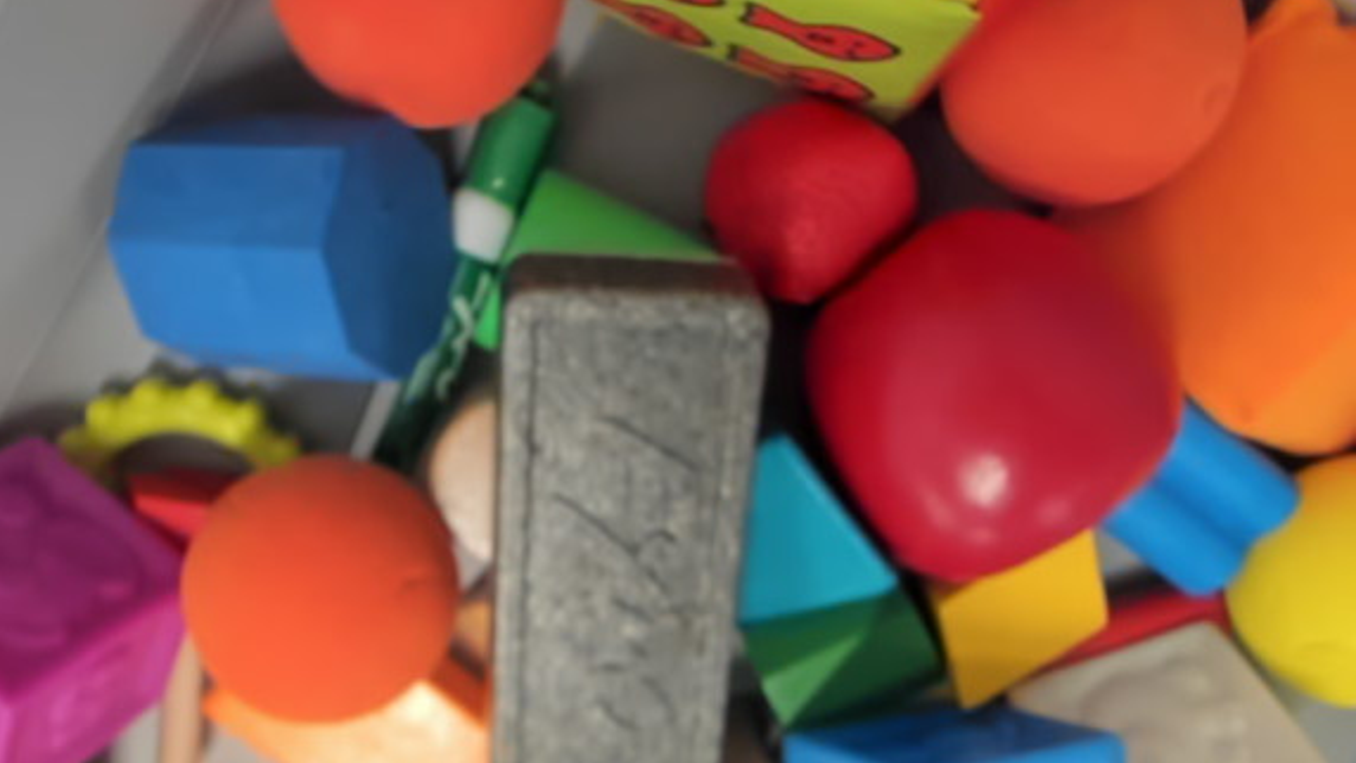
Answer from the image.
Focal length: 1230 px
Which one, the long grey foam block at (631, 358) or the orange ball at (321, 591), is not the leftmost of the two? The long grey foam block
If the photo is flipped horizontally, on which side of the blue block at (278, 245) would the long grey foam block at (631, 358) appear: left or right? Left
If I poke the right side of the yellow ball at (1290, 595), as seen in the image, does it move closer to the blue block at (278, 245)? Yes
